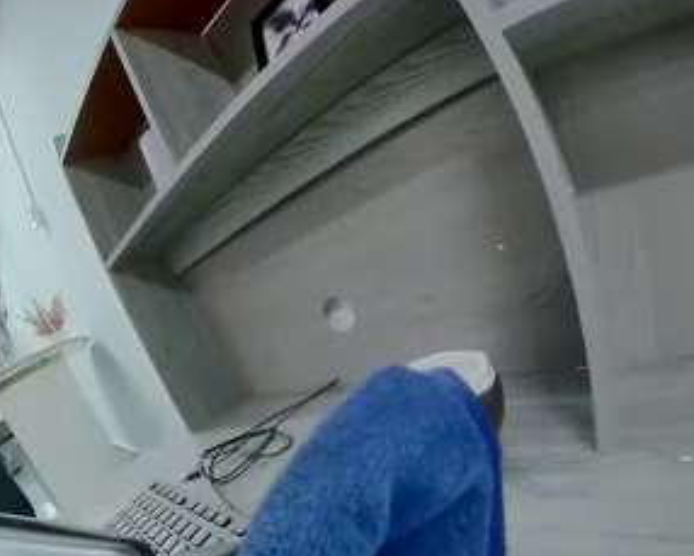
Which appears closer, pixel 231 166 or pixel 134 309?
pixel 231 166

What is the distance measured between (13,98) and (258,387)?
5.318 feet

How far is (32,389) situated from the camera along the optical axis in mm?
904

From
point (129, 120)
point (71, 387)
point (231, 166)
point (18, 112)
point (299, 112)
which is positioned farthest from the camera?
point (18, 112)

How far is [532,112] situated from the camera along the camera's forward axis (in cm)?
19.7

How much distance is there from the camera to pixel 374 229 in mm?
432

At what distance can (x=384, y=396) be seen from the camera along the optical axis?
99 millimetres

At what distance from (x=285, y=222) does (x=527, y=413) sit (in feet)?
1.219

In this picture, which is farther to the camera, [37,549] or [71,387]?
[71,387]

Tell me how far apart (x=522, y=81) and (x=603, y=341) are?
0.509ft

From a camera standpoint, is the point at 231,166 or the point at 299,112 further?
the point at 231,166

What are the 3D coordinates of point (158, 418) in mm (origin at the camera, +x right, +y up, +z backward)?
(-726, -526, -1219)

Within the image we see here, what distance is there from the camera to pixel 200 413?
1.989 feet

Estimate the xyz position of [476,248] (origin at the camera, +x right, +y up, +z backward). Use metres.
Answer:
(0.131, 0.032, -0.374)

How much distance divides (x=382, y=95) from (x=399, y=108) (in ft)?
0.068

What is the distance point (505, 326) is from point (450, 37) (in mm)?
275

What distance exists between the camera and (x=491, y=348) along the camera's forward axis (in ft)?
1.270

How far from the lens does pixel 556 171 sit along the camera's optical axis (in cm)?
19.9

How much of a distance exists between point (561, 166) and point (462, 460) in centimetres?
17.5

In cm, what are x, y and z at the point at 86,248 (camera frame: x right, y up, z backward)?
(-87.2, 13.7, -107.5)

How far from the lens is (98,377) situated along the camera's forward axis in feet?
5.109

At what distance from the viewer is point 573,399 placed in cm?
29.3

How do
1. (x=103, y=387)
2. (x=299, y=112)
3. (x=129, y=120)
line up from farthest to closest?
(x=103, y=387)
(x=129, y=120)
(x=299, y=112)
